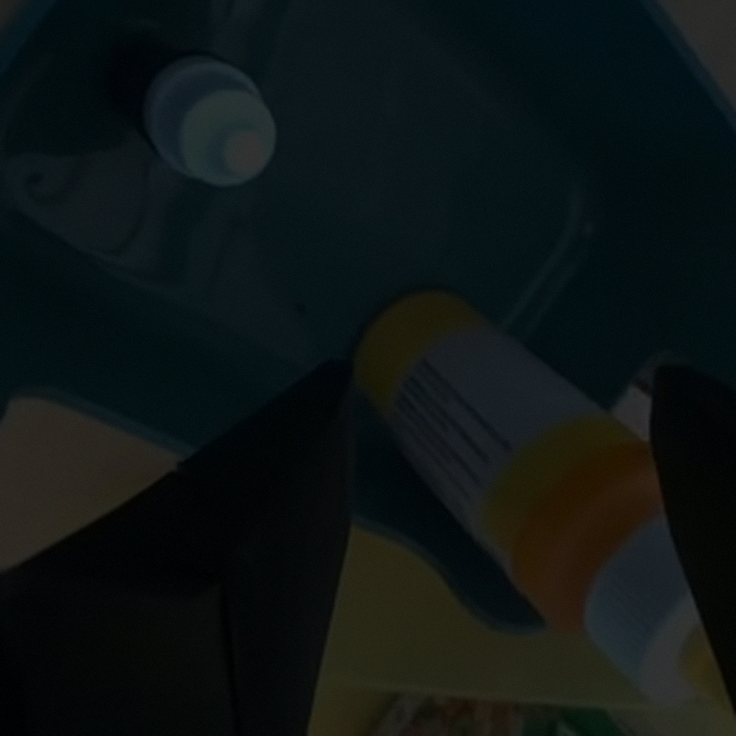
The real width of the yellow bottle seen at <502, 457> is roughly 0.033 metres.
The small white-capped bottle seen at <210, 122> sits 0.117 metres from the camera.
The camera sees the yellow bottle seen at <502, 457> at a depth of 0.155 metres.
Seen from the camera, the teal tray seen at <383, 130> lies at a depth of 0.181 metres.
